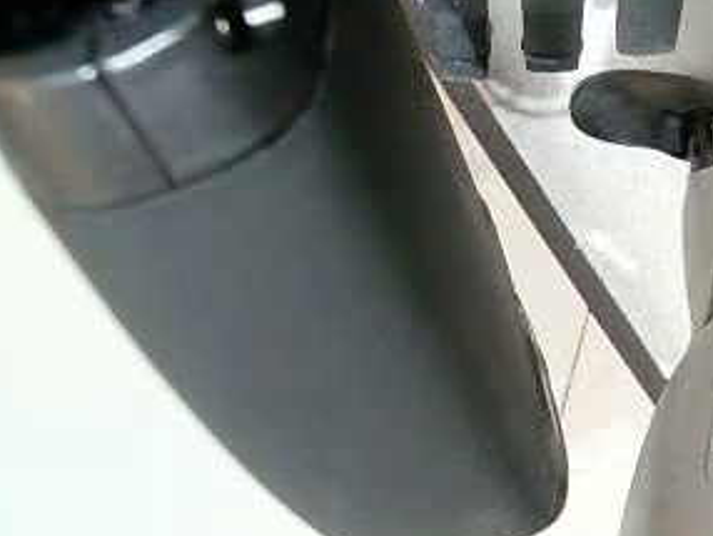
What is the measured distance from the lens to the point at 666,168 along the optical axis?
72.9 cm

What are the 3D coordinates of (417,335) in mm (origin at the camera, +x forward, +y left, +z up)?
(70, -6, -6)

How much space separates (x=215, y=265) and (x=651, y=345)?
84.2 centimetres

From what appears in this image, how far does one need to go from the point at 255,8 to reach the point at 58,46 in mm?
12

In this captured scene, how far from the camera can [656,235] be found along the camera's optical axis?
2.490 feet

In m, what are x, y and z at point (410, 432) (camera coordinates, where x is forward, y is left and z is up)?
(0.077, -0.006, -0.016)

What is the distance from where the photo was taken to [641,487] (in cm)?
27.1

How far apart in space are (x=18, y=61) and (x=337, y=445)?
0.143 feet

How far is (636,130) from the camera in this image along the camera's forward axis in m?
0.688

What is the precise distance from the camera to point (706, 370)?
303 mm

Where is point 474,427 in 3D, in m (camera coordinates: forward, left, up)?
(0.080, -0.013, -0.017)

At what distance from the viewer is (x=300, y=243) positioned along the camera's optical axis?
0.200 feet

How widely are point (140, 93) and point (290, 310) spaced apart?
0.022 m

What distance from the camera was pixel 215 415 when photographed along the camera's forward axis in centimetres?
7.3

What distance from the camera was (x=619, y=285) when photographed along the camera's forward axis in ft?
2.640

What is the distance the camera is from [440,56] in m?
0.177
